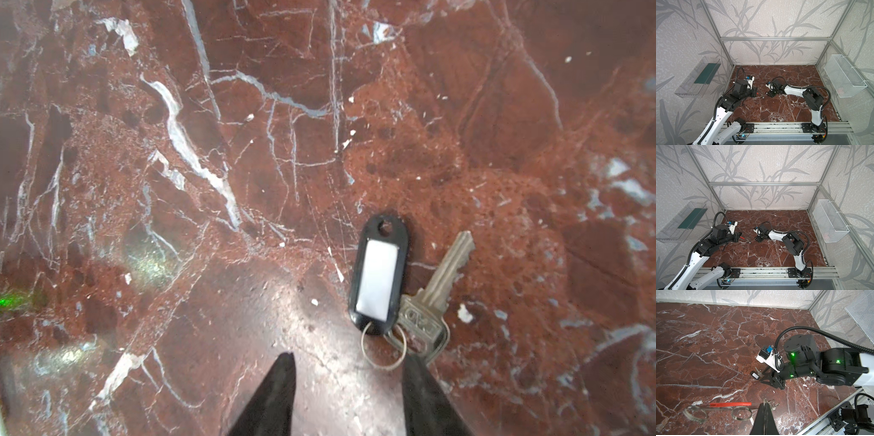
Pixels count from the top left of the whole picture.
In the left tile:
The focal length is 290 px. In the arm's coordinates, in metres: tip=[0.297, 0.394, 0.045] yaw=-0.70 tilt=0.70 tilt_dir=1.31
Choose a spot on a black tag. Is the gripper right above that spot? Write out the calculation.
Black tag: at (378, 277)
Spot straight below the gripper: (366, 339)
Error right in the picture ≈ 0.007 m
Error up in the picture ≈ 0.024 m
Picture right, in the arm's axes = (cos(yaw), sin(yaw)) = (cos(-0.70), sin(-0.70)) = (0.765, -0.644)
Picture up, in the arm's axes = (-sin(yaw), cos(yaw)) = (0.644, 0.765)
Move = error right · picture right + error up · picture up = 0.007 · (0.765, -0.644) + 0.024 · (0.644, 0.765) = (0.021, 0.014) m
Goal = tip + move = (0.297, 0.394) + (0.021, 0.014) = (0.318, 0.408) m
Length of the move = √(0.021² + 0.014²) = 0.025 m
Lined up (within 0.02 m)? 0.025 ≥ 0.02, so no
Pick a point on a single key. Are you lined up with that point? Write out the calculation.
Single key: at (437, 294)
Spot straight below the gripper: (366, 339)
Error right in the picture ≈ 0.030 m
Error up in the picture ≈ 0.019 m
Picture right, in the arm's axes = (cos(yaw), sin(yaw)) = (cos(-0.70), sin(-0.70)) = (0.765, -0.644)
Picture up, in the arm's axes = (-sin(yaw), cos(yaw)) = (0.644, 0.765)
Move = error right · picture right + error up · picture up = 0.030 · (0.765, -0.644) + 0.019 · (0.644, 0.765) = (0.035, -0.005) m
Goal = tip + move = (0.297, 0.394) + (0.035, -0.005) = (0.332, 0.389) m
Length of the move = √(0.035² + (-0.005)²) = 0.035 m
Lined up (within 0.02 m)? 0.035 ≥ 0.02, so no
